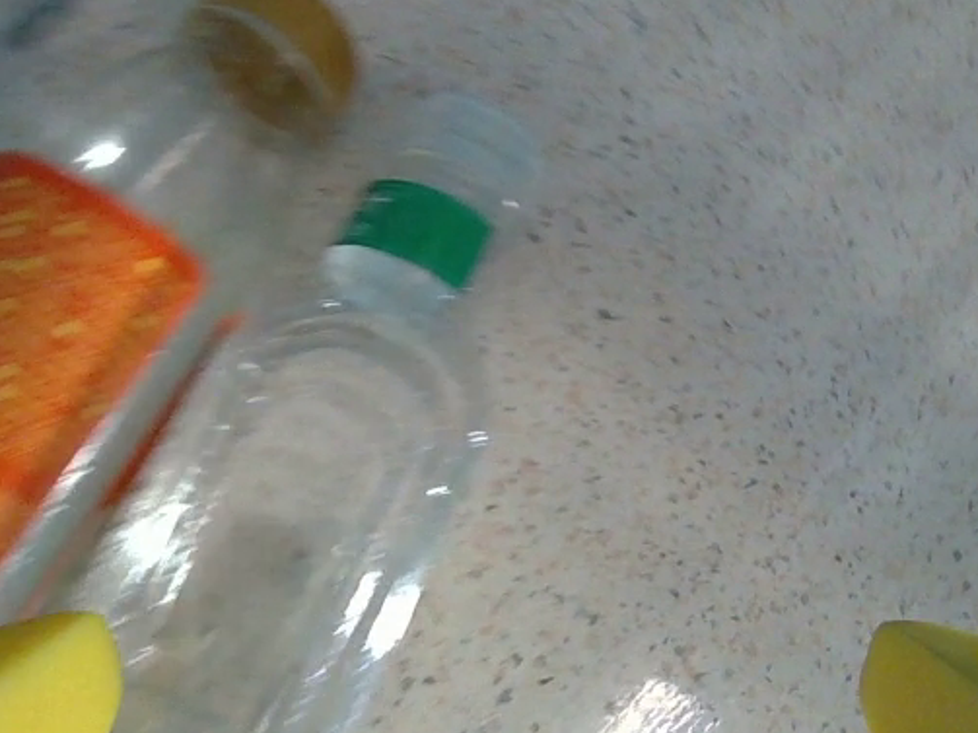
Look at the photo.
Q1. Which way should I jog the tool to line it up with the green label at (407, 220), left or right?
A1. Left.

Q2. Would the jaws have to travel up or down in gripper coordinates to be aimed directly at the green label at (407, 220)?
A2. Up.

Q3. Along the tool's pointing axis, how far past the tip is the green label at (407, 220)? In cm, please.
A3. 9.4 cm.

